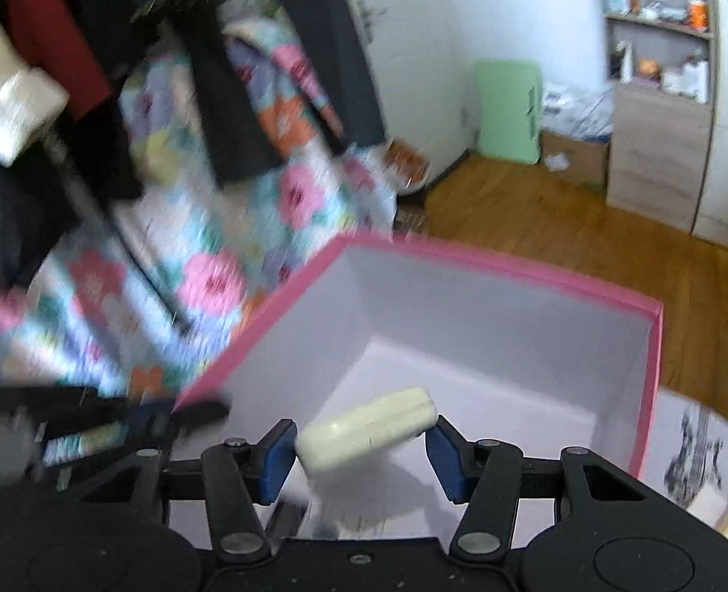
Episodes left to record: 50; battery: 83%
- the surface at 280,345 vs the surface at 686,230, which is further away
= surface at 686,230
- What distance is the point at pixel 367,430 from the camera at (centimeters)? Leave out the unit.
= 11.9
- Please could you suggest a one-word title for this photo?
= Grasping
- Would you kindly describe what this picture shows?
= A gripper with blue fingertips holds a pale cream object over an open white box with a pink rim, in a room with a wooden floor, floral fabric and dark hanging clothes.
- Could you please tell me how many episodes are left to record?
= 50 episodes
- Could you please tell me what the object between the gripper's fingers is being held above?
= An open white box
